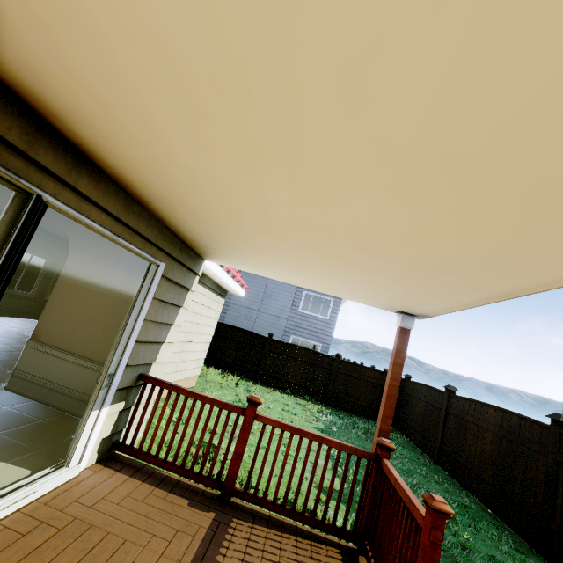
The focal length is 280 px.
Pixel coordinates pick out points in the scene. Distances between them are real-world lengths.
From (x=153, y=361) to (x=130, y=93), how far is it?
3.03 metres

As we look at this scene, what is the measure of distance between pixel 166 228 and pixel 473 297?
117 inches

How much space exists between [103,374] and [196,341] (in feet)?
16.8

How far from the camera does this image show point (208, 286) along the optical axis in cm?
748

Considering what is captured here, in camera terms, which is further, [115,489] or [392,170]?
[115,489]

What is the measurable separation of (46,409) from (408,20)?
16.4 feet

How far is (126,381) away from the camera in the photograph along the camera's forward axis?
3.01 meters

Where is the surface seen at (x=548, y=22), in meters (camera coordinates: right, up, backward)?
(0.56, 0.54, -0.59)

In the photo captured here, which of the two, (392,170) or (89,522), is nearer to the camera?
(392,170)

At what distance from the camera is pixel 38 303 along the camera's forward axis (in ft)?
30.5

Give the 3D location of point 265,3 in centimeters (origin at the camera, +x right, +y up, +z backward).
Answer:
(-4, 70, -71)

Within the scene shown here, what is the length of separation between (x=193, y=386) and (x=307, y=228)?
7.93m

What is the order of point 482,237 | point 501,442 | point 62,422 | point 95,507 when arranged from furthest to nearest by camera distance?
point 501,442, point 62,422, point 95,507, point 482,237

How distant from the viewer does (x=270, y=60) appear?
0.85 m

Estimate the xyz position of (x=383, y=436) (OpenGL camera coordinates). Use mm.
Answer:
(1197, -1814, -3289)

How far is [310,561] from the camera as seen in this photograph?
2416 millimetres

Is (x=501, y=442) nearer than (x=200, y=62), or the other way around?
(x=200, y=62)

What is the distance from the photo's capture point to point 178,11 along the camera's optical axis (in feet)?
2.59

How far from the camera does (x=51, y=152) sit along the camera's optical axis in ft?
5.40

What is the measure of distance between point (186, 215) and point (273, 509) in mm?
2986

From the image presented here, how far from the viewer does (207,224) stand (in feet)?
8.27

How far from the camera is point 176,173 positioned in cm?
174

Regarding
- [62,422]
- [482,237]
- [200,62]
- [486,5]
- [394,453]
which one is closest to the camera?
[486,5]
